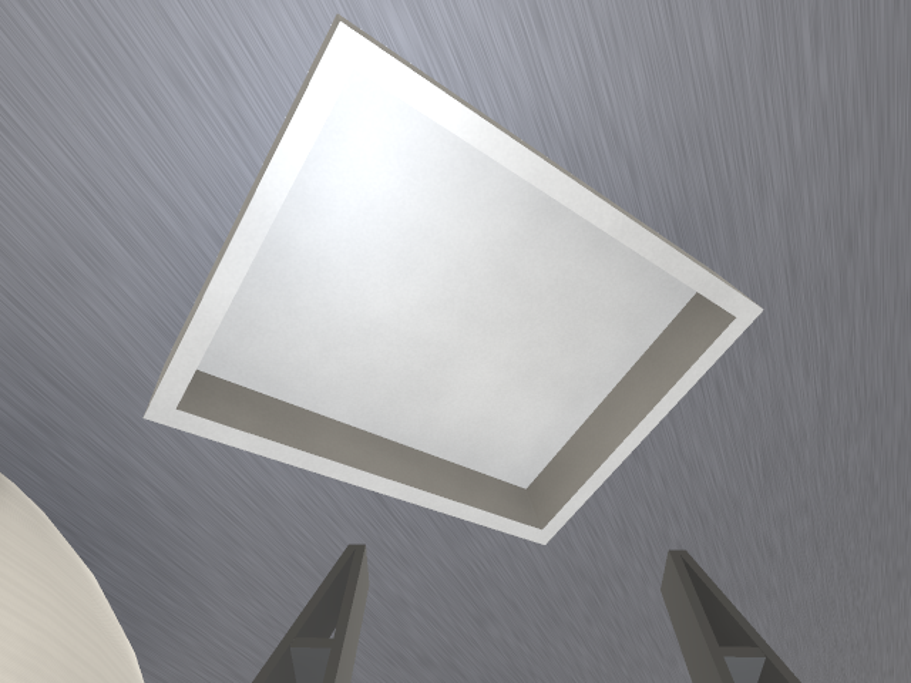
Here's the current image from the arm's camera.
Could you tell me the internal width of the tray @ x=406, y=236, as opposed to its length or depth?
approx. 8.5cm
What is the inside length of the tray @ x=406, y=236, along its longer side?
approx. 11.2cm
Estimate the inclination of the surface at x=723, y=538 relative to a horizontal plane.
approx. 0°
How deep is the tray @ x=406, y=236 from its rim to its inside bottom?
approx. 1.8cm
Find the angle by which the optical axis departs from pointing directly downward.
approx. 34°
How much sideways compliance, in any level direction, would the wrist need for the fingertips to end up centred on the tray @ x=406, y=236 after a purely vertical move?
approx. 2.8cm
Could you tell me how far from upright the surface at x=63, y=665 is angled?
approx. 16°
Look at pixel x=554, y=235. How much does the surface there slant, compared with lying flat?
approx. 0°
